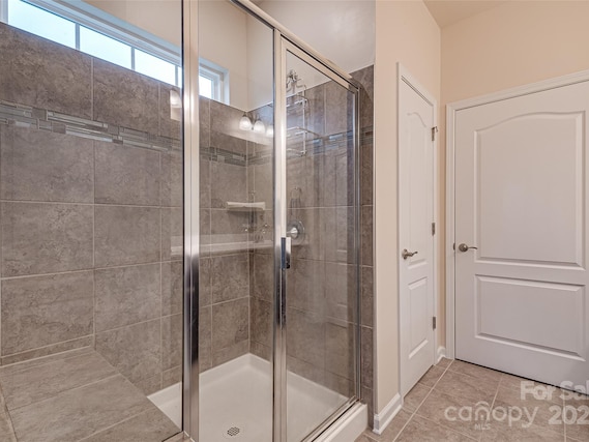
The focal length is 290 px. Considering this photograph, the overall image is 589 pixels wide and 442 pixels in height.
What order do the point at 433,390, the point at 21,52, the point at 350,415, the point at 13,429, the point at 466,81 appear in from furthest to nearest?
1. the point at 466,81
2. the point at 433,390
3. the point at 350,415
4. the point at 21,52
5. the point at 13,429

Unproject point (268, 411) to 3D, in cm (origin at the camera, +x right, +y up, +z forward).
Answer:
(-13, -93, 142)

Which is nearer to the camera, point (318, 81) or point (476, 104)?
point (318, 81)

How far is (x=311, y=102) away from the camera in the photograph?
1.68m

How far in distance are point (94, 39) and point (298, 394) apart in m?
2.19

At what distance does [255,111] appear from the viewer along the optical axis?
167cm

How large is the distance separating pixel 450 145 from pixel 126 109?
8.15ft

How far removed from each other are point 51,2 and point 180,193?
1.31 metres

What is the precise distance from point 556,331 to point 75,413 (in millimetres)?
2914

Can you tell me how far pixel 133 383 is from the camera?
1.49 m

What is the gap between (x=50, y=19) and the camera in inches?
57.2

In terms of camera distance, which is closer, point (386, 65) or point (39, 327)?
point (39, 327)

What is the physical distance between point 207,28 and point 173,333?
4.67 ft

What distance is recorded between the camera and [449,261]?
2563 millimetres

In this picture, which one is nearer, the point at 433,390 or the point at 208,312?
the point at 208,312

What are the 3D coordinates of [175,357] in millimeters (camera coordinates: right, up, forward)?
(-547, -628, 1349)

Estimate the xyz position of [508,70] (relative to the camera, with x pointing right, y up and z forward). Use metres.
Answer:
(1.69, 1.19, 2.30)

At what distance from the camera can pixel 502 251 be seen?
7.61 feet

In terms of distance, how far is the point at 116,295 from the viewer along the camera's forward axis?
166cm

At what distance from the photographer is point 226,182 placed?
5.67 feet

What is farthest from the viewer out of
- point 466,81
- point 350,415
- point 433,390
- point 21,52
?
point 466,81

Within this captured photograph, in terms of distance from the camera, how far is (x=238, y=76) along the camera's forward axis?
1738 millimetres

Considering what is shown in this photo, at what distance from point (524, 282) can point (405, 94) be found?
169cm
